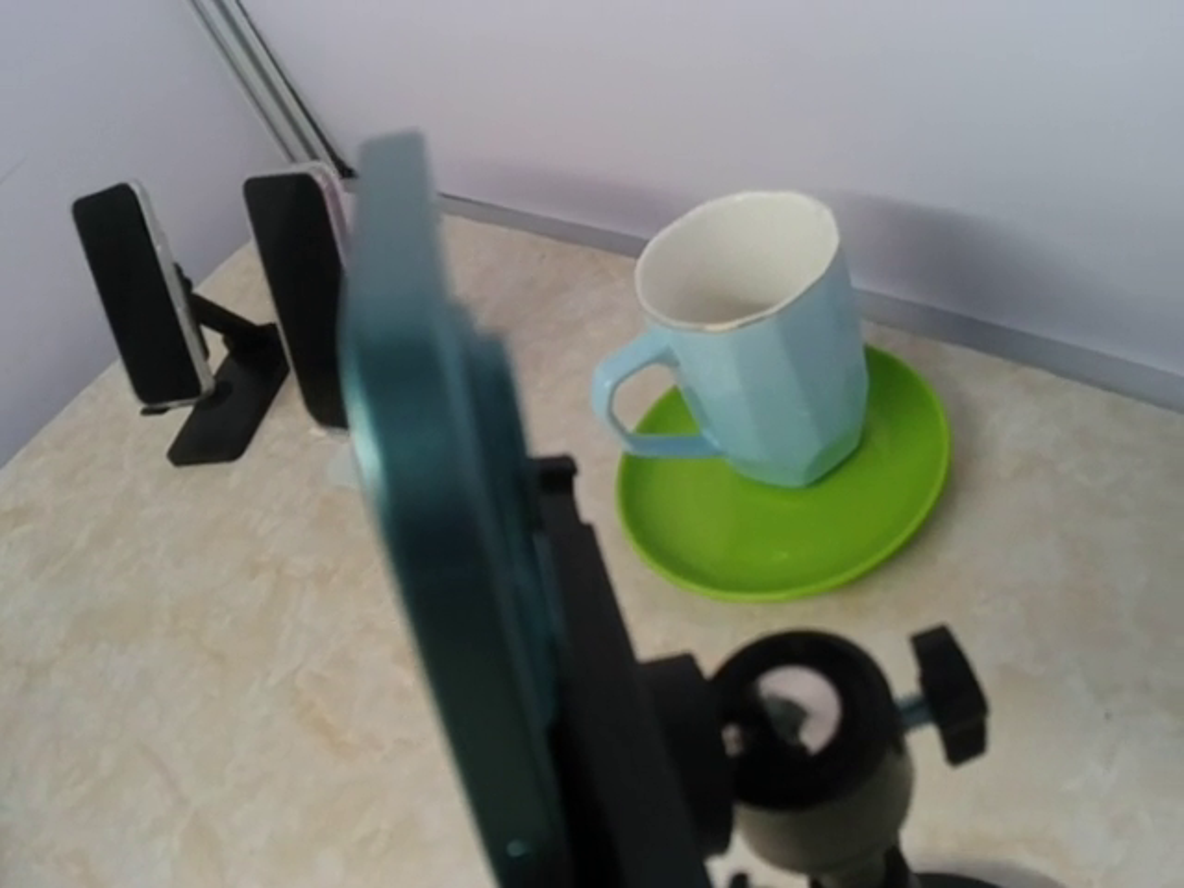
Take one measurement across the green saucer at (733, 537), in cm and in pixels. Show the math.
Physical size ≈ 14.2 cm
Edge pixels: (645, 559), (947, 425)
Apparent size = √((947 - 645)² + (559 - 425)²) = 330 px
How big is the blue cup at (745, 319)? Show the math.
Physical size ≈ 11.3 cm
Edge pixels: (717, 455), (772, 193)
Apparent size = √((772 - 717)² + (455 - 193)²) = 268 px
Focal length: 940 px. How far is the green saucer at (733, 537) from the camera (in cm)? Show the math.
Depth = focal length · physical size / apparent size = 940 · 14.2 / 330 = 40.4 cm
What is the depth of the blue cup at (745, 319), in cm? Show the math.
Depth = focal length · physical size / apparent size = 940 · 11.3 / 268 = 39.6 cm
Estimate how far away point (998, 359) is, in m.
0.42
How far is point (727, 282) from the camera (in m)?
0.40
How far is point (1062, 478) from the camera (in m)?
0.37
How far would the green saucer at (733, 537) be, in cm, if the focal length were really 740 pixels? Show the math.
Depth = focal length · physical size / apparent size = 740 · 14.2 / 330 = 31.8 cm
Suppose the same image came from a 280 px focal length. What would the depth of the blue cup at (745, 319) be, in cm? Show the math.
Depth = focal length · physical size / apparent size = 280 · 11.3 / 268 = 11.8 cm
